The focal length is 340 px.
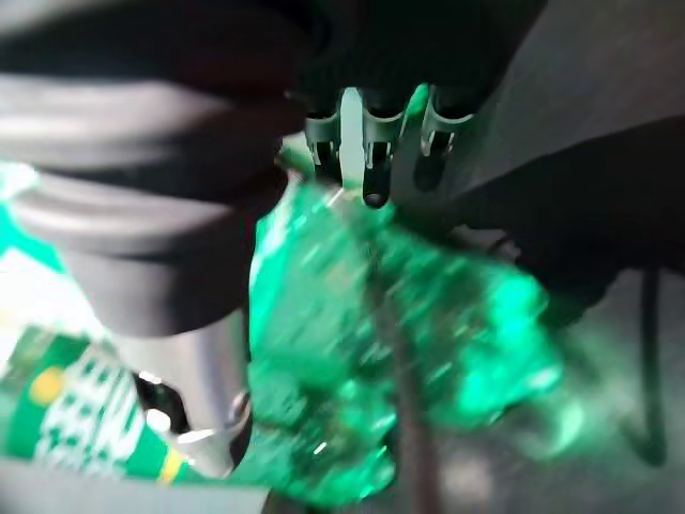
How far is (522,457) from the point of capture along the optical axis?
5.22 inches

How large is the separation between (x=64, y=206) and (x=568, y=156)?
199 mm

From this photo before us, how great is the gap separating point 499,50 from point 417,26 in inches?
0.85

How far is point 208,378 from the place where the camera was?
0.067m

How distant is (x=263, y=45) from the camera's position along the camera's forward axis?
0.045m

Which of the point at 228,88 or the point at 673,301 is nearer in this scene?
the point at 228,88

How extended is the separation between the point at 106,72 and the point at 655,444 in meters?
0.167

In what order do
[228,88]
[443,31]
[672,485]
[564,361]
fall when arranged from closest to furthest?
[228,88], [443,31], [672,485], [564,361]

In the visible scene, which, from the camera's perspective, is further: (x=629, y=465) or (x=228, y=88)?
(x=629, y=465)

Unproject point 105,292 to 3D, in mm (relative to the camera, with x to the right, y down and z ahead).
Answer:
(-35, 3, 54)

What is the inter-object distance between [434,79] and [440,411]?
0.390 feet

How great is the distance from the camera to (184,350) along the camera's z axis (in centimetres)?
6.2

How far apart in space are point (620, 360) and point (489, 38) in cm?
12.0

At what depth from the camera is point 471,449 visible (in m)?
0.146

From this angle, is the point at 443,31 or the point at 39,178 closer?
the point at 39,178

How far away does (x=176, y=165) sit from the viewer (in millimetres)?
44

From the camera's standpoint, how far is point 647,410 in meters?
0.112

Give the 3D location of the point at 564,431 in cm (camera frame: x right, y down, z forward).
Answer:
(8.9, 5.9, 12.6)

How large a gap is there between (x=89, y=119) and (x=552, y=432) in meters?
0.164

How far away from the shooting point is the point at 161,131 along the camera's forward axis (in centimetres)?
4.1

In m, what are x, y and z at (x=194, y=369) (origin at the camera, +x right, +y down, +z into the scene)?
(-0.025, 0.019, 0.065)

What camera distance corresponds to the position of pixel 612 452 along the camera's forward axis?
0.114 meters

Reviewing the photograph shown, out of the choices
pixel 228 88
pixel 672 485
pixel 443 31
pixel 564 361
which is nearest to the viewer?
pixel 228 88
